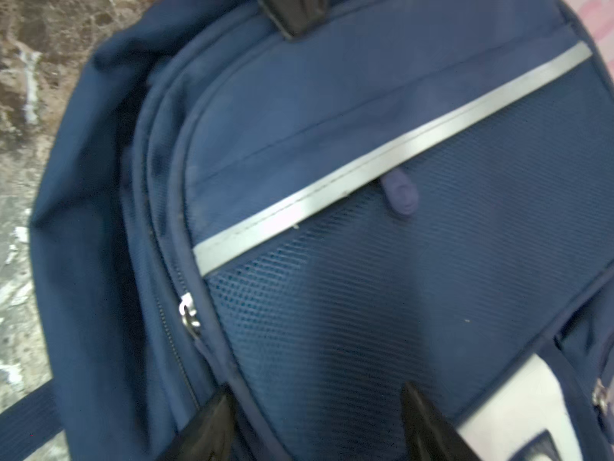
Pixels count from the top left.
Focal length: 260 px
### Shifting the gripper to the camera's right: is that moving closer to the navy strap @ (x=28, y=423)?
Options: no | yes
no

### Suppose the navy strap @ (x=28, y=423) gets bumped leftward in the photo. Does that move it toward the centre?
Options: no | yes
no

